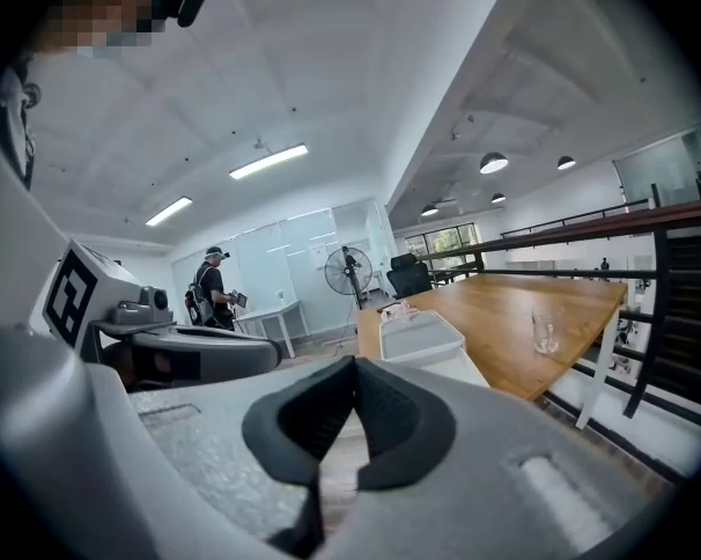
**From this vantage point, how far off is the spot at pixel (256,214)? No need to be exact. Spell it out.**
three hundred thirty centimetres

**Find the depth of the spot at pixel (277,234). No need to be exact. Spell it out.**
three hundred thirty-three centimetres

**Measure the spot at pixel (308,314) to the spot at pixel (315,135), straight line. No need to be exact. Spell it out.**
three hundred thirty-five centimetres

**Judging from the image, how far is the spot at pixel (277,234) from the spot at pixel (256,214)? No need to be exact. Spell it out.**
sixty-seven centimetres

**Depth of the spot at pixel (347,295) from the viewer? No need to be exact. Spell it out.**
three hundred forty-four centimetres

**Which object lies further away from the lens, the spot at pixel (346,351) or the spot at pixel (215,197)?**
the spot at pixel (215,197)

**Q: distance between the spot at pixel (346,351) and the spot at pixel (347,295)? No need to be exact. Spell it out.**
one hundred twenty-six centimetres

